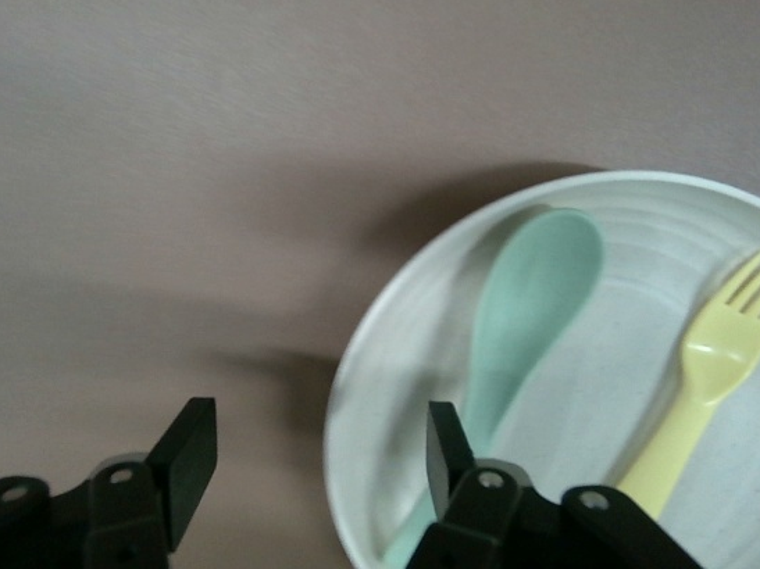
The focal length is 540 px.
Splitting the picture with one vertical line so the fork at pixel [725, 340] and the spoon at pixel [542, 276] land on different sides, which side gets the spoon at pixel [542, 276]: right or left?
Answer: Left.
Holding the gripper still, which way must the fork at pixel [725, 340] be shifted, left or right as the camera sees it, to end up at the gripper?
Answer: Left.
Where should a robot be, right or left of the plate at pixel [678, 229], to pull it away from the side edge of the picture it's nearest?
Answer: Left.
